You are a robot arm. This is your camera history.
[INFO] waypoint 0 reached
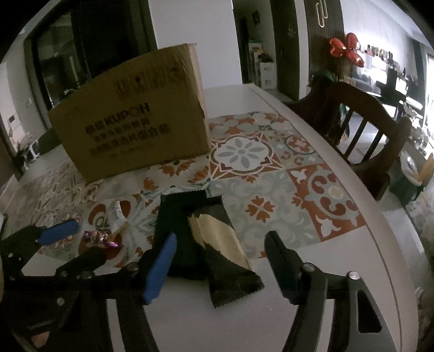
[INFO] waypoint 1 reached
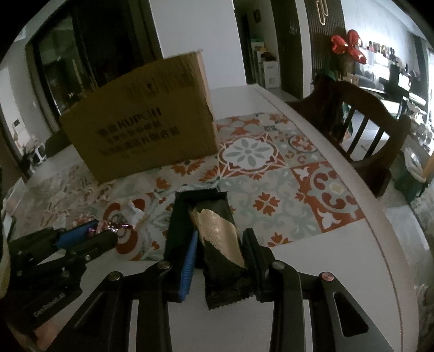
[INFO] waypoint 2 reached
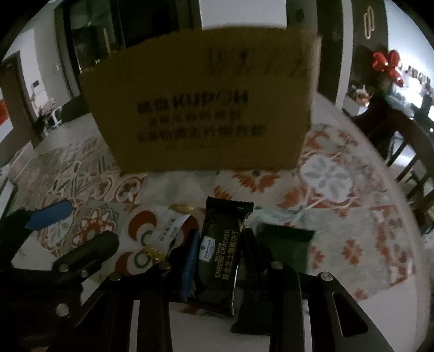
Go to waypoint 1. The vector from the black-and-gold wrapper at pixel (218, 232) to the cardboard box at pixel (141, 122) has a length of 17.3 cm.
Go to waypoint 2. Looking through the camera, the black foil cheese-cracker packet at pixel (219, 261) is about 9.7 cm away.
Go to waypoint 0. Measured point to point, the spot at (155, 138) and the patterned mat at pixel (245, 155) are 12.0 cm apart.
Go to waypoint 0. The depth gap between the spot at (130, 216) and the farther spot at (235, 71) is 99.1 cm.
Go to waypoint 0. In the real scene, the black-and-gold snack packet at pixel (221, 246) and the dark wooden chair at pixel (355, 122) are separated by 262.5 cm, point to point.
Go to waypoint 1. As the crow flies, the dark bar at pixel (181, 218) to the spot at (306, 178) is 15.2 cm.
